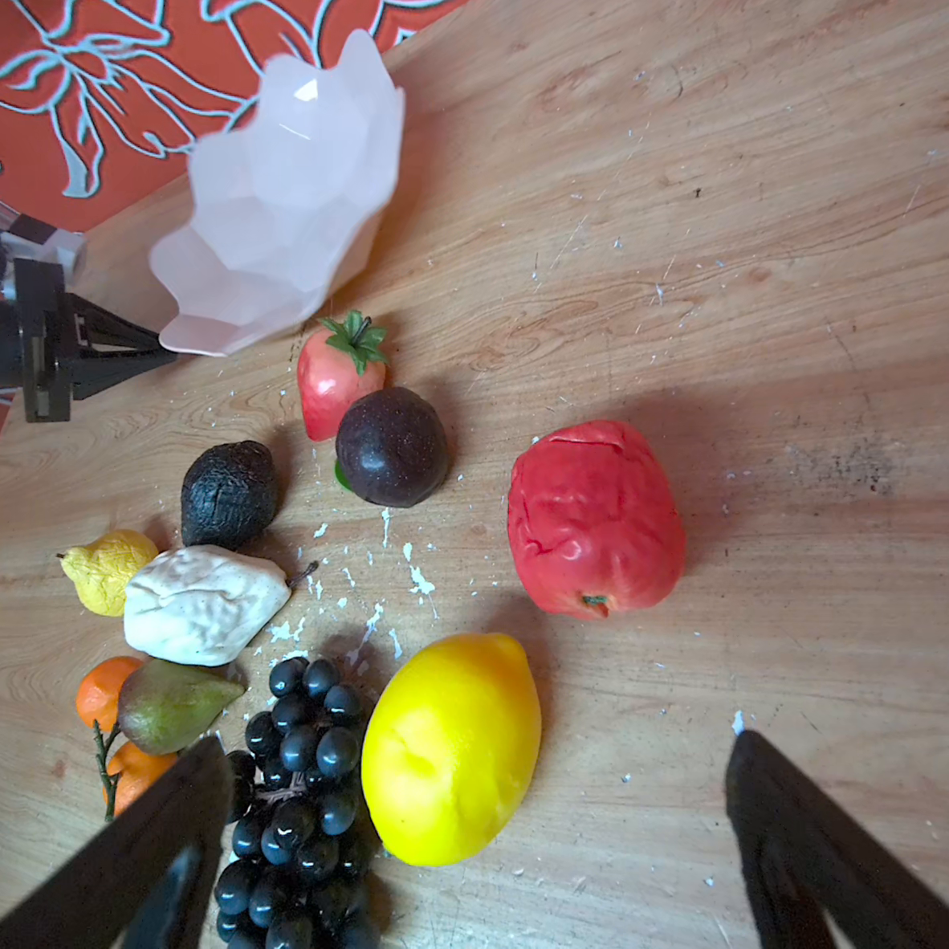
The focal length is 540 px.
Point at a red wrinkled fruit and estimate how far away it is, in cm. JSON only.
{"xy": [596, 532], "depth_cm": 18.9}
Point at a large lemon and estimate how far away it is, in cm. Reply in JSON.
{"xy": [452, 743], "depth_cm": 20.2}
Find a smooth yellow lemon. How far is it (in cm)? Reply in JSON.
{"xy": [99, 565], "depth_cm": 38.2}
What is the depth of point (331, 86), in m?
0.422
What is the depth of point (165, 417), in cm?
49.4
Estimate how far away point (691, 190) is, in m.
0.298
